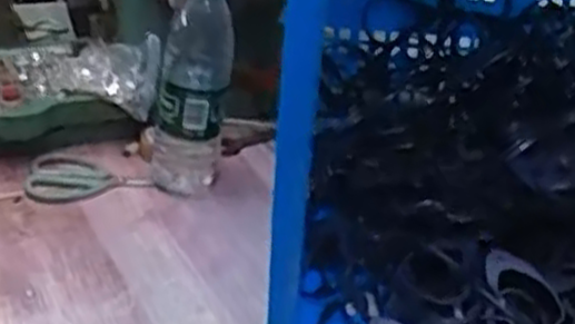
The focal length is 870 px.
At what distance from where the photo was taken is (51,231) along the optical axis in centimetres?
80.6

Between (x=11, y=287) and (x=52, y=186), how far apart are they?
0.16m

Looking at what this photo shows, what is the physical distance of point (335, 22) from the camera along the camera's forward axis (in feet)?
2.94

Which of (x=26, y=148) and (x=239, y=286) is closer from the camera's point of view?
(x=239, y=286)

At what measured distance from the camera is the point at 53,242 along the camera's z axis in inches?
31.12

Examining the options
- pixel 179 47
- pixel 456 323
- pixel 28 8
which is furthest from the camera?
pixel 28 8

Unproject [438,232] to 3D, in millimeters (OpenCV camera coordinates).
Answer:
(119, 55, 684)

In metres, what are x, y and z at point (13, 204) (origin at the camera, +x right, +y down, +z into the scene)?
(-0.262, 0.040, 0.835)

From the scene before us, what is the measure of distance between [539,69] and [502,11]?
0.12m

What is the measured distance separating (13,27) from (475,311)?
0.65 metres

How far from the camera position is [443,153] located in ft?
2.71

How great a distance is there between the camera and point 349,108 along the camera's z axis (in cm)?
97.4

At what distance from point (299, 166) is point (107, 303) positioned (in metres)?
0.27

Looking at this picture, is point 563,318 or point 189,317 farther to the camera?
point 189,317

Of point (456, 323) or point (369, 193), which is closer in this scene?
point (456, 323)

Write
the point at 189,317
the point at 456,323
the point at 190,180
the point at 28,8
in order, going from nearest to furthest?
the point at 456,323, the point at 189,317, the point at 190,180, the point at 28,8

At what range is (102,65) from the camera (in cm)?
93.8

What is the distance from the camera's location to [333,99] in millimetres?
979

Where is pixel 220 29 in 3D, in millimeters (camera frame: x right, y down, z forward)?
(-61, -122, 797)

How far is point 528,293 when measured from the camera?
2.163 ft

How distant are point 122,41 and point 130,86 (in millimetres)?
55

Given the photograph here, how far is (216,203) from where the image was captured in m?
0.87

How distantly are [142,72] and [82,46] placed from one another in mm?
118
